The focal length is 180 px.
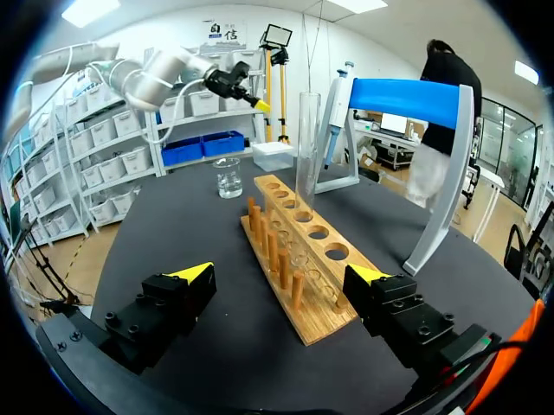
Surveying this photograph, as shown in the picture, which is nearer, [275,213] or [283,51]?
[275,213]

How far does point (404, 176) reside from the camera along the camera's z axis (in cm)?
255.1

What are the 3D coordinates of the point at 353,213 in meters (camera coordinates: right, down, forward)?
(0.146, 0.024, 0.346)

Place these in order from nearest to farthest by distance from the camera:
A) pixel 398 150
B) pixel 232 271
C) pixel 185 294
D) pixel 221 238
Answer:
pixel 185 294 < pixel 232 271 < pixel 221 238 < pixel 398 150

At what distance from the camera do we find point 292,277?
204 millimetres

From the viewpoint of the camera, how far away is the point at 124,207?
1.500m

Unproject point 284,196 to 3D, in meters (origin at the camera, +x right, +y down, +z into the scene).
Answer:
(0.005, -0.007, 0.250)

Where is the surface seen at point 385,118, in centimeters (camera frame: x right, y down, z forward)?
(127.1, -100.6, 178.1)

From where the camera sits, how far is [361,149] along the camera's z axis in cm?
276.8

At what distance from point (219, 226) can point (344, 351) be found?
0.942 feet

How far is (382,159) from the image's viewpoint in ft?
9.533

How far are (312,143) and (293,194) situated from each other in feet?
0.306

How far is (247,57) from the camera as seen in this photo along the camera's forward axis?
137.1 centimetres

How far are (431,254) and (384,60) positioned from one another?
4249mm

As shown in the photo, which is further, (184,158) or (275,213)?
(184,158)

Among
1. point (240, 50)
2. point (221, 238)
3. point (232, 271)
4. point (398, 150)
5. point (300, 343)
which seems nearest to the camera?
point (300, 343)

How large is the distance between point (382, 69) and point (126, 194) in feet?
15.415

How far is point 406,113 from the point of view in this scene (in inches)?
7.97

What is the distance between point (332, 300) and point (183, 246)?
0.809 feet

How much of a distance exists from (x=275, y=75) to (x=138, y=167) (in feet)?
6.402

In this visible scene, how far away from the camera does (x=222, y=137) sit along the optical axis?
6.540ft

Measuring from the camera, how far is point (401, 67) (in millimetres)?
2678

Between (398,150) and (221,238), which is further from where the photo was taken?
(398,150)
